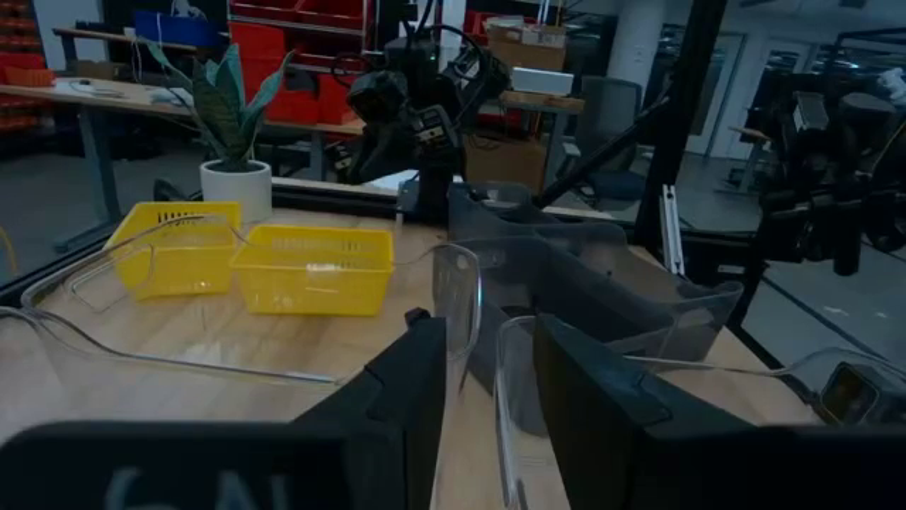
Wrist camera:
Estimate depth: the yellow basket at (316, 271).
43.1 cm
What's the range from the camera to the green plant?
62.5 cm
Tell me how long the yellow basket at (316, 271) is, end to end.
14.5 cm
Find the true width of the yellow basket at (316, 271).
9.2 cm
